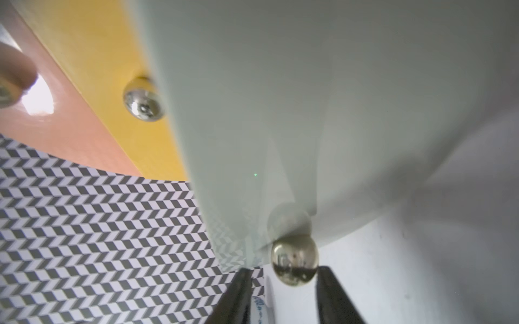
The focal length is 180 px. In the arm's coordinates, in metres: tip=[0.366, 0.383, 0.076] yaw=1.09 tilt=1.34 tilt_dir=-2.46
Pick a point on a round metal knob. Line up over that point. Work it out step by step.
Round metal knob: pixel (295, 259)
Where the gripper would land: (369, 257)
Offset right in the picture ≈ 0.017 m (as if seen from straight overhead; perspective puts the point's pixel left of the landing spot)
Offset up in the picture ≈ 0.015 m
Picture right, in the arm's axes = (cos(yaw), sin(yaw)) = (cos(1.09), sin(1.09)) = (0.462, 0.887)
Picture up, in the arm's axes = (-sin(yaw), cos(yaw)) = (-0.887, 0.462)
Move = offset right × picture right + offset up × picture up = 0.017 × (0.462, 0.887) + 0.015 × (-0.887, 0.462) = (-0.005, 0.022) m
New position = tip + move = (0.366, 0.383) + (-0.005, 0.022) = (0.361, 0.405) m
Distance to move = √((-0.005)² + 0.022²) = 0.023 m
Lined up already (within 0.02 m)? 0.023 ≥ 0.02, so no
